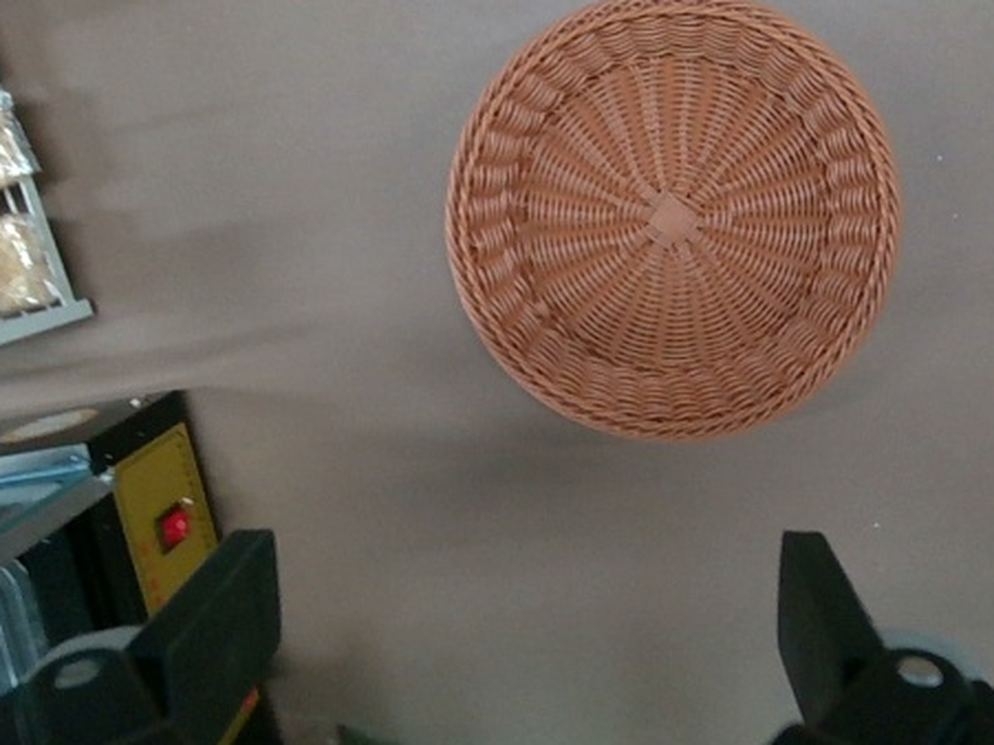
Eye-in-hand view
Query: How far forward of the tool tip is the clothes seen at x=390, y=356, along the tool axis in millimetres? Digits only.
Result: Can't see any clothes
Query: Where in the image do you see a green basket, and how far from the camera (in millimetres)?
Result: No green basket in this image
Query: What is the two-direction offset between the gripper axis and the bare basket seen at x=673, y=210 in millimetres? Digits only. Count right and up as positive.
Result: [66, 22]
